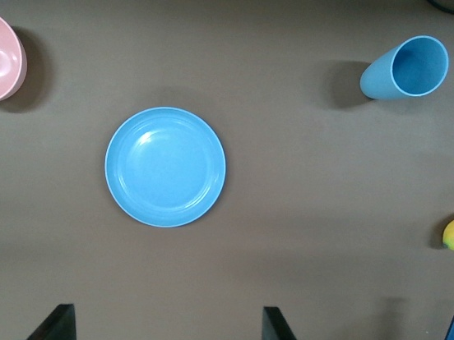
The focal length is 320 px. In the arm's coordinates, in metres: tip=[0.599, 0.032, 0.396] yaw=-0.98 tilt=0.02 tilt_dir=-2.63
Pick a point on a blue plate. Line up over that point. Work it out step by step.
Blue plate: pixel (165, 167)
Spot straight below the gripper: (184, 203)
Error right in the picture ≈ -0.031 m
Error up in the picture ≈ 0.063 m
Picture right, in the arm's axes = (cos(yaw), sin(yaw)) = (cos(-0.98), sin(-0.98)) = (0.557, -0.830)
Picture up, in the arm's axes = (-sin(yaw), cos(yaw)) = (0.830, 0.557)
Move = error right * picture right + error up * picture up = -0.031 * (0.557, -0.830) + 0.063 * (0.830, 0.557) = (0.035, 0.061) m
Target = tip + move = (0.599, 0.032) + (0.035, 0.061) = (0.634, 0.093) m
Length of the move = sqrt(0.035^2 + 0.061^2) = 0.070 m
Lined up before moving (within 0.02 m)? 0.070 >= 0.02, so no
